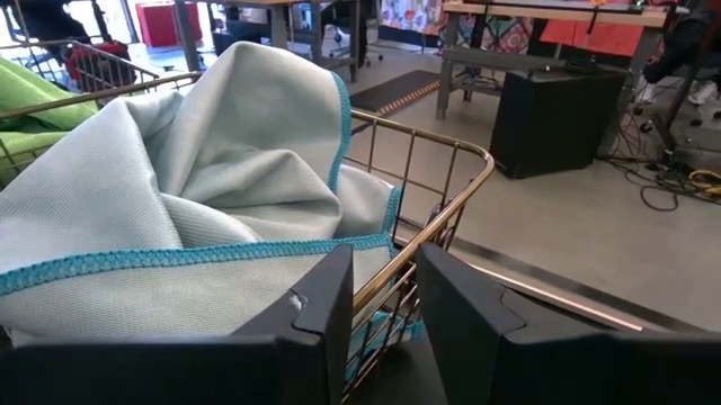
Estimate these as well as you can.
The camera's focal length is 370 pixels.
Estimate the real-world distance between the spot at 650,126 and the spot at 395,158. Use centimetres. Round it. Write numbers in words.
One hundred seventy-seven centimetres.
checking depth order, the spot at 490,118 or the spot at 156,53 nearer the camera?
The spot at 490,118.
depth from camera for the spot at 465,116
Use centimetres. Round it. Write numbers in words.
Two hundred sixty-three centimetres.
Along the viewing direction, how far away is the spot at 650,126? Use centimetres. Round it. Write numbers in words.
Two hundred forty-two centimetres.
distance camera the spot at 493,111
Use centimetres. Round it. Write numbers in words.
Two hundred sixty-eight centimetres.
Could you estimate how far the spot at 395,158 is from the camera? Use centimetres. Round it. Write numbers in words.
Two hundred sixteen centimetres.
